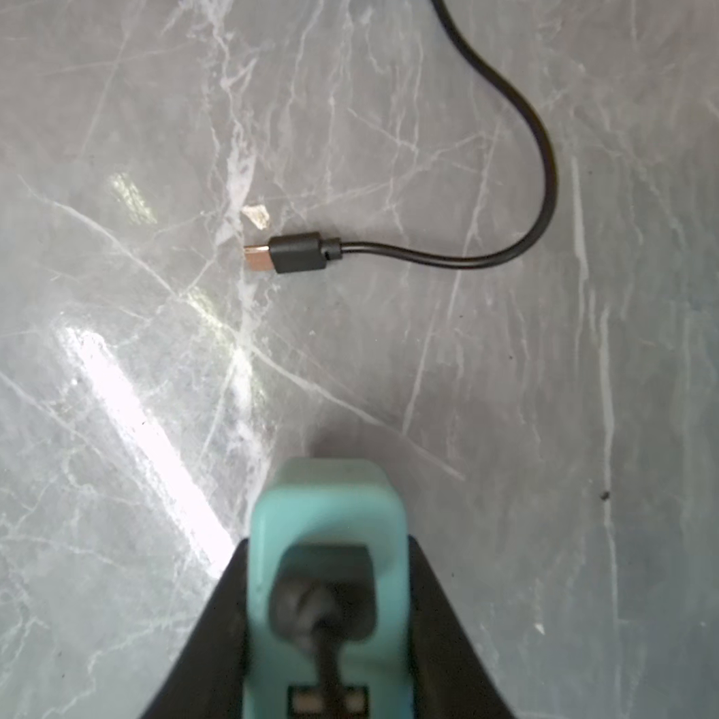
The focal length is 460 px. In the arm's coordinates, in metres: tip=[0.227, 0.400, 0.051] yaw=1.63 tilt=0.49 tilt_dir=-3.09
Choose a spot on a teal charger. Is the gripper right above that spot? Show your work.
Teal charger: at (327, 502)
Spot straight below the gripper: (330, 562)
Error right in the picture ~ -0.001 m
Error up in the picture ~ 0.018 m
Picture right, in the arm's axes = (cos(yaw), sin(yaw)) = (cos(1.63), sin(1.63)) = (-0.059, 0.998)
Picture up, in the arm's axes = (-sin(yaw), cos(yaw)) = (-0.998, -0.059)
Move = error right * picture right + error up * picture up = -0.001 * (-0.059, 0.998) + 0.018 * (-0.998, -0.059) = (-0.018, -0.002) m
New position = tip + move = (0.227, 0.400) + (-0.018, -0.002) = (0.209, 0.398) m
Distance to move = sqrt((-0.018)**2 + (-0.002)**2) = 0.018 m
Lined up (within 0.02 m)? 0.018 < 0.02, so yes
